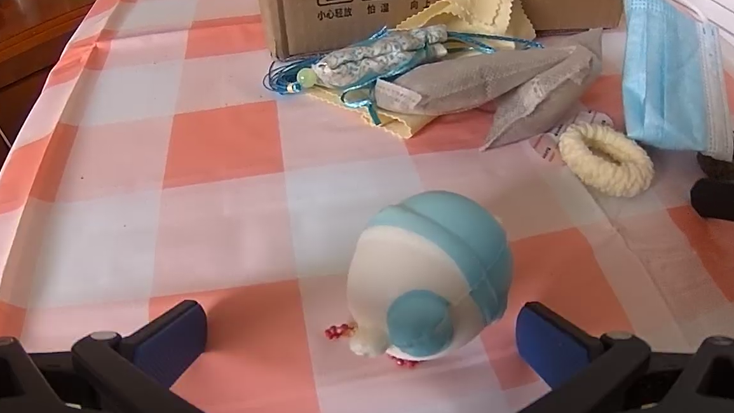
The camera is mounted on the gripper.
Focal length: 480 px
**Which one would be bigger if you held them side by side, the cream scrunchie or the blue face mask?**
The blue face mask.

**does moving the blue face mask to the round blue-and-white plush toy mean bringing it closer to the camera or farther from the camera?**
Closer.

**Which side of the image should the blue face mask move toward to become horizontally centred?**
Left.

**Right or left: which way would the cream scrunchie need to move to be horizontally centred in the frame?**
Left.

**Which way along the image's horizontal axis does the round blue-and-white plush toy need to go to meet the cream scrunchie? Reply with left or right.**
Right.

